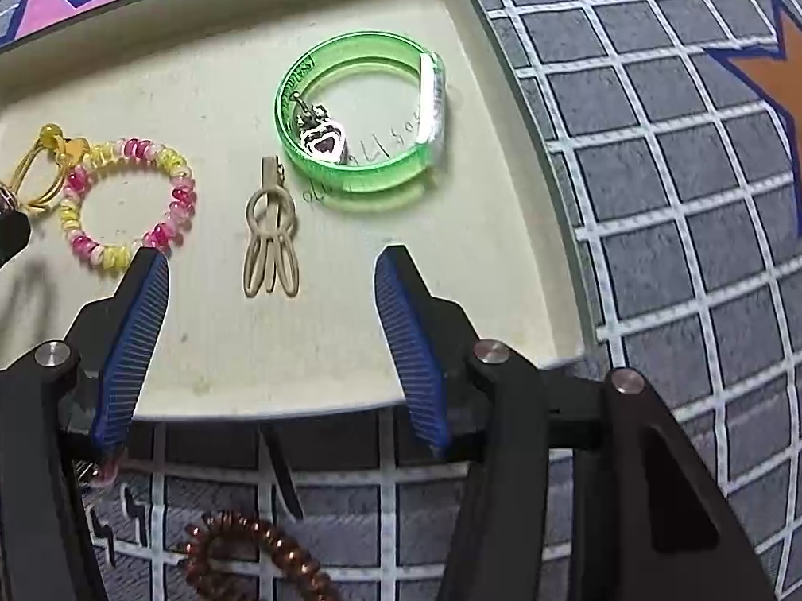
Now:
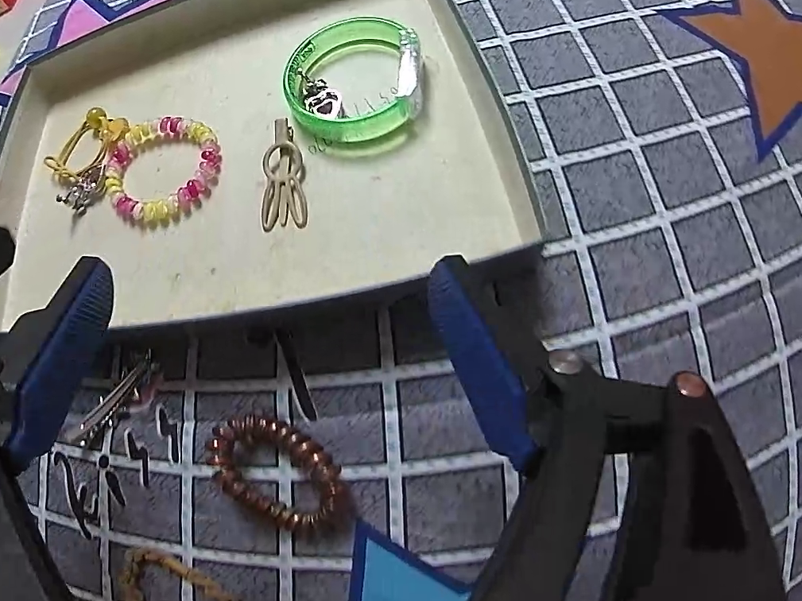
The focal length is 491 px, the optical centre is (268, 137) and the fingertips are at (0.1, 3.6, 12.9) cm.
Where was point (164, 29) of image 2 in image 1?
[140, 22]
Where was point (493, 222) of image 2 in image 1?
[521, 307]
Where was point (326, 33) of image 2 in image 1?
[328, 48]
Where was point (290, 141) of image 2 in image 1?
[280, 185]
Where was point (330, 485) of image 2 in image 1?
[317, 584]
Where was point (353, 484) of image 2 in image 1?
[341, 586]
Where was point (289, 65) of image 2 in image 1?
[283, 85]
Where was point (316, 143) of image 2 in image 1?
[312, 189]
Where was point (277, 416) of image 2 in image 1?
[258, 513]
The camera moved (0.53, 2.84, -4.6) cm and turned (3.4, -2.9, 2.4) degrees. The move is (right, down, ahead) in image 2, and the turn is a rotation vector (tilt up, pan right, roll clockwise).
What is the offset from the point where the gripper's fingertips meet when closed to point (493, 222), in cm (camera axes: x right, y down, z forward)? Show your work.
Match in image 1: (521, 307)
Lens distortion: too large to triangulate
Depth ≈ 18.8 cm
Right of the camera ≈ 9.4 cm
Down from the camera ≈ 3.6 cm
Offset = (right, down, depth) - fingertips = (9.4, 3.6, 18.8) - (0.1, 3.6, 12.9) = (9.3, 0.0, 5.9) cm
Between the fingers? no
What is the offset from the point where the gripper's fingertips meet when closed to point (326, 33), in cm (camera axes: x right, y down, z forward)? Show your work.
Match in image 1: (328, 48)
Lens distortion: small
Corrected for the turn = (328, 48) rotated by (-3.4, 2.9, -2.4) degrees = (350, 74)
Disparity in y = 74 - 33 = 41 px
Pixels from centre = 74 - 137 = -63 px
Depth = (focal length · move down - pixels from centre · move ahead) / disparity = (491 · 2.84 - (-63) · (-4.6)) / 41 = (1394.44 - 289.8) / 41 = 1104.64 / 41 = 26.9 cm
Right of the camera = (x - centre x) · depth / focal length = (326 - 268) · 26.9 / 491 = 3.2 cm
Down from the camera = (y - centre y) · depth / focal length = (33 - 137) · 26.9 / 491 = -5.7 cm
Offset = (right, down, depth) - fingertips = (3.2, -5.7, 26.9) - (0.1, 3.6, 12.9) = (3.1, -9.3, 14.0) cm
Between the fingers? no
